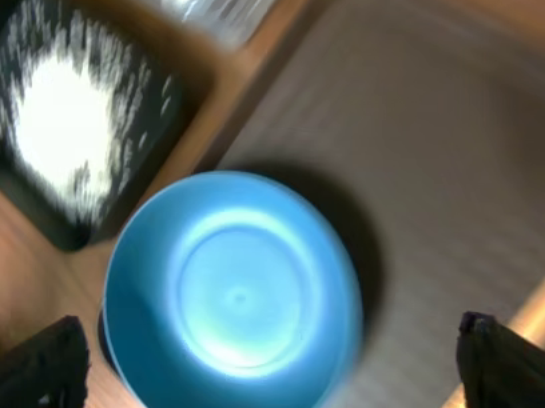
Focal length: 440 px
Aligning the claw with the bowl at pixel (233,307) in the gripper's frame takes 2.7 centimeters to the left and 17.0 centimeters down.
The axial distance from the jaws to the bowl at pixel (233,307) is 22.4 centimeters.
